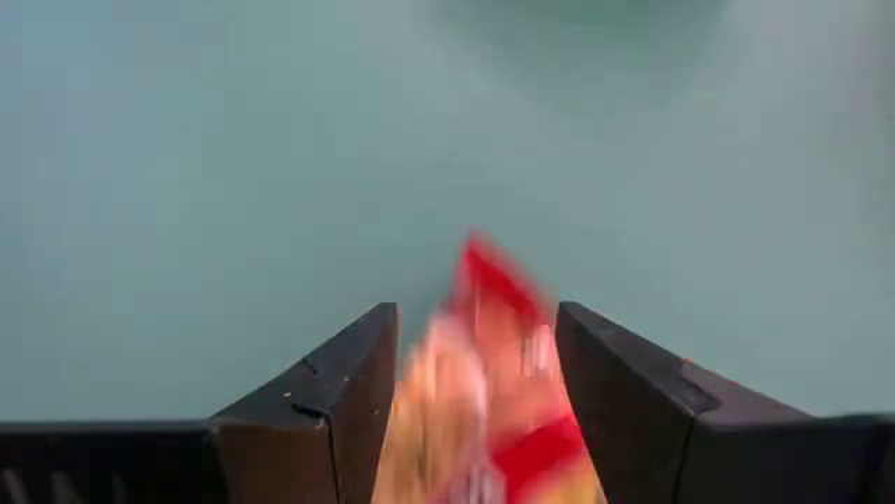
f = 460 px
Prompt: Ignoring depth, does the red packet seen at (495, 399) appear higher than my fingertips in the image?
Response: no

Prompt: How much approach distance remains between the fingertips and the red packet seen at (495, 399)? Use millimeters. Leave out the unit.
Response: 22

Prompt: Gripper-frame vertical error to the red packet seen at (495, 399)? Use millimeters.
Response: down by 38

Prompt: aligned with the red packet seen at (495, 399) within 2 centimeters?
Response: no

